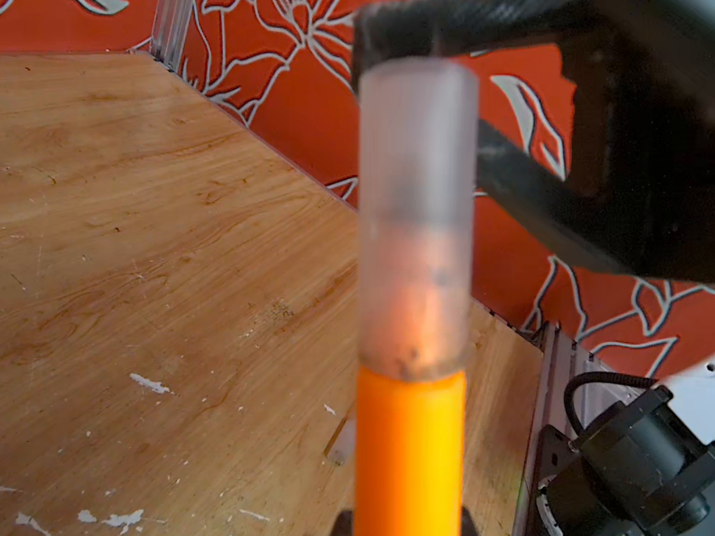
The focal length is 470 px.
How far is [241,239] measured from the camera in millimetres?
516

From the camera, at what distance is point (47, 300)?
368 mm

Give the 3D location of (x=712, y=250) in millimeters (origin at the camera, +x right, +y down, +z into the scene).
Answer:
(73, -3, 92)

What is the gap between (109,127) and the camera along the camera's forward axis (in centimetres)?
55.8

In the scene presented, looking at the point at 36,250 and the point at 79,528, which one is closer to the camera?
the point at 79,528

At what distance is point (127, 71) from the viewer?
667 millimetres

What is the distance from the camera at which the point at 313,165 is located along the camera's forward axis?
766mm

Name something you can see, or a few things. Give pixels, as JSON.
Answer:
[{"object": "orange pen", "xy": [407, 516]}, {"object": "clear pen cap", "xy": [417, 210]}]

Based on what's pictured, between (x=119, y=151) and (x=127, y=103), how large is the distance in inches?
4.28

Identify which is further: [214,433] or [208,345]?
[208,345]

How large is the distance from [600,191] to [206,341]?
1.163ft

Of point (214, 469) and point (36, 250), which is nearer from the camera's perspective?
point (214, 469)

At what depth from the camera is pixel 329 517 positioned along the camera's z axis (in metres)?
0.34

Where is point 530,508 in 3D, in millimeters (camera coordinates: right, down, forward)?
(155, 200, 411)

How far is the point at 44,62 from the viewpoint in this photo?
1.949ft

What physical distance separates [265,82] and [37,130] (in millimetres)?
341

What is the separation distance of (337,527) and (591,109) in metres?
0.10

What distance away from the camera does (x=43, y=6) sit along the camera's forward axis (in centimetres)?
61.0
